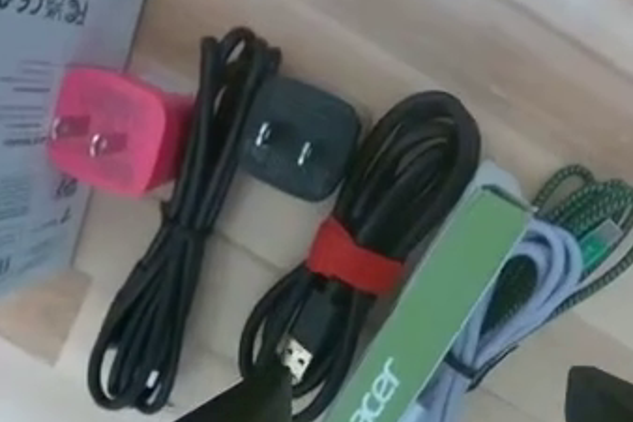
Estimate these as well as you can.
Does the small black block at column 296, row 139 have a width above 1cm? Answer yes or no.

yes

Say right or left: which way should the pink-red cube at column 109, row 130 move to be centred horizontally in this photo?

right

For a robot that picked up the pink-red cube at column 109, row 130, which way would it carry it to reach the small black block at column 296, row 139, left or right in the frame?

right

